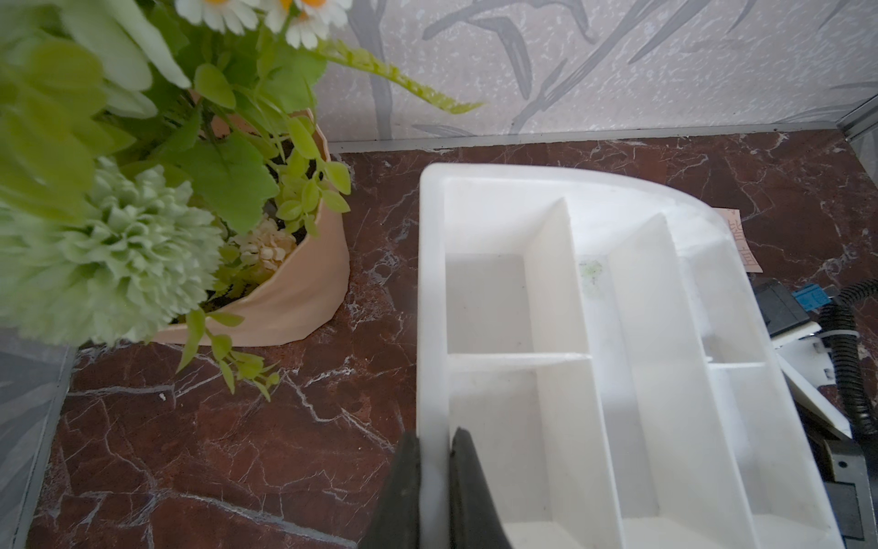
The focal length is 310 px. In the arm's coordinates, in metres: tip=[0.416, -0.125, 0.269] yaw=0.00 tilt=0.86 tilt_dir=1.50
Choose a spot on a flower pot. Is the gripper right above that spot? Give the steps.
Flower pot: pixel (295, 295)
Where the gripper would land: (437, 446)
Gap right in the image ~ -0.095 m
Gap up in the image ~ 0.082 m
Image right, in the arm's axes = (cos(yaw), sin(yaw)) = (cos(0.00), sin(0.00)) = (1.000, 0.000)
Image up, in the arm's axes = (-sin(yaw), cos(yaw)) = (0.000, 1.000)
Move = gap right * image right + gap up * image up = -0.095 * (1.000, 0.000) + 0.082 * (0.000, 1.000) = (-0.095, 0.082) m
Target = tip + move = (0.416, -0.125) + (-0.095, 0.082) = (0.321, -0.043) m
Length of the move = sqrt((-0.095)**2 + 0.082**2) = 0.125 m
Lined up (within 0.02 m)? 0.125 >= 0.02, so no
